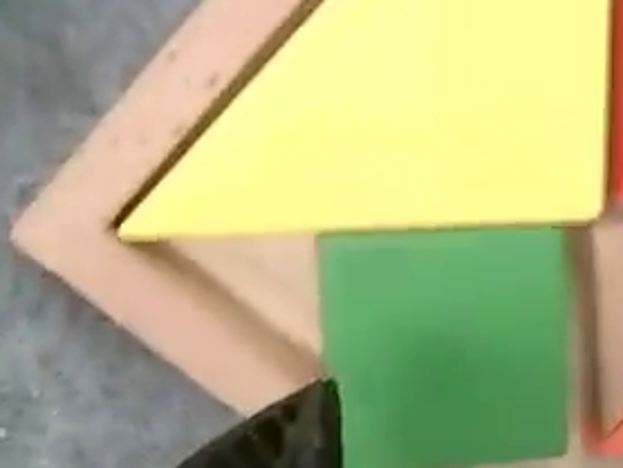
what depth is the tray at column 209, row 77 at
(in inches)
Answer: Approximately 5.4 in.
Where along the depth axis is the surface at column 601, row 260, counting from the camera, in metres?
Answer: Approximately 0.146 m.
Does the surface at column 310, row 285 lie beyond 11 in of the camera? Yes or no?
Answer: No.
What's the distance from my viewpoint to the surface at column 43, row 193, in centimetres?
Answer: Approximately 14.4 cm.
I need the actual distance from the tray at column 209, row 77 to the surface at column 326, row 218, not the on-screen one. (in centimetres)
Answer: Approximately 2.5 cm.
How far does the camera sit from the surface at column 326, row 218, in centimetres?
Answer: Approximately 14.3 cm.
